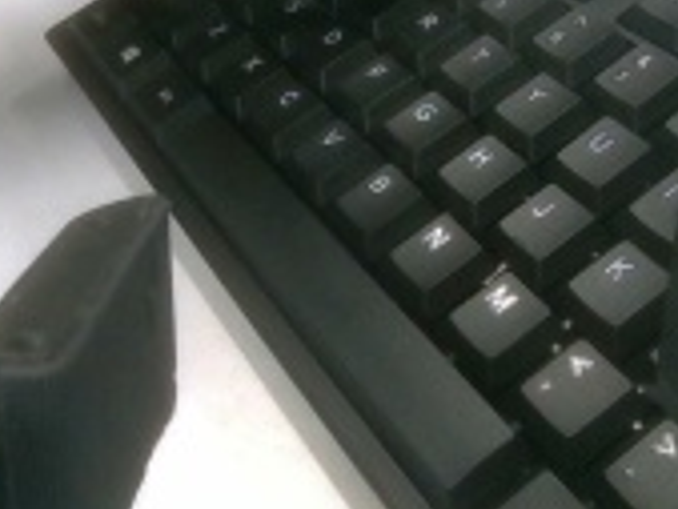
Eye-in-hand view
Estimate how far from the lens the surface at (26, 314) is. Answer in a sentence. Answer: The range from the camera to the surface at (26, 314) is 7.5 centimeters.
Tell me which of the surface at (515, 406) and the keys @ (495, 154) is more distant from the lens. Answer in a sentence. Answer: Of the surface at (515, 406) and the keys @ (495, 154), the one with the larger depth is the keys @ (495, 154).
please estimate depth for the surface at (6, 358)
Answer in a sentence. Answer: From the viewpoint of this photo, the surface at (6, 358) is 6.8 centimeters away.
Tell me how far into the scene the surface at (395, 178) sits, measured from the camera. Answer in a sentence. Answer: The photo places the surface at (395, 178) at a depth of 17.9 centimeters.
